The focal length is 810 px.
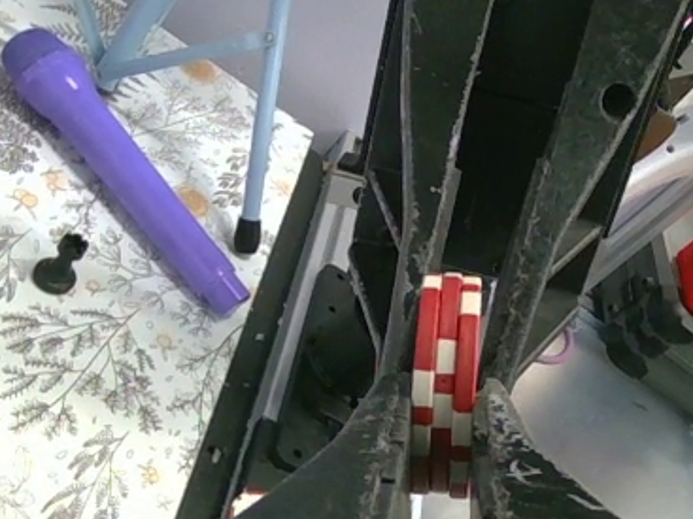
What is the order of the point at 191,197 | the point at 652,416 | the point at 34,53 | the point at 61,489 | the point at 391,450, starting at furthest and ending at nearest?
the point at 652,416 > the point at 191,197 > the point at 34,53 > the point at 61,489 > the point at 391,450

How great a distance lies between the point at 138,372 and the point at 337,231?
0.852ft

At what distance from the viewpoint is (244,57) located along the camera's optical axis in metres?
0.78

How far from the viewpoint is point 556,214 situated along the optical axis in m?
0.17

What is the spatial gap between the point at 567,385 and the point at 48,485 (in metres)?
0.51

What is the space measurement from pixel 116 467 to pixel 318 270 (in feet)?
0.83

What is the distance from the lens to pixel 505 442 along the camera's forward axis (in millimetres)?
106

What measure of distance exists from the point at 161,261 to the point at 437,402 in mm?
468

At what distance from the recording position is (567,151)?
0.563 ft

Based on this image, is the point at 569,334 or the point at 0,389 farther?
the point at 569,334

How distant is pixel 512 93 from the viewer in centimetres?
20.5

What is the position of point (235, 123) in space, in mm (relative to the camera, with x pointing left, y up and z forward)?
(94, 118, 732)

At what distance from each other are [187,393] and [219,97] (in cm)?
31.9

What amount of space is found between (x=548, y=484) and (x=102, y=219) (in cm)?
51.5

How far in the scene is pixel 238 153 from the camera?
0.71 meters

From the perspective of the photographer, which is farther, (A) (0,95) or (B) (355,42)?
(B) (355,42)

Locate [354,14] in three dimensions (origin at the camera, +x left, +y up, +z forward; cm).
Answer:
(-1.0, 22.3, 75.5)

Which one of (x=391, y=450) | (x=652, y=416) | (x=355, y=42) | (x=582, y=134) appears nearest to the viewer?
(x=391, y=450)

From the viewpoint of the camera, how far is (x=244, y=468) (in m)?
0.50

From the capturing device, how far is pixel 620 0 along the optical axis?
6.94 inches

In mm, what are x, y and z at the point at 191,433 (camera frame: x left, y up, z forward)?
(91, -105, 498)

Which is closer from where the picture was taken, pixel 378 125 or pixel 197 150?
pixel 378 125

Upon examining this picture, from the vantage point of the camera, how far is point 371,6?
749 millimetres
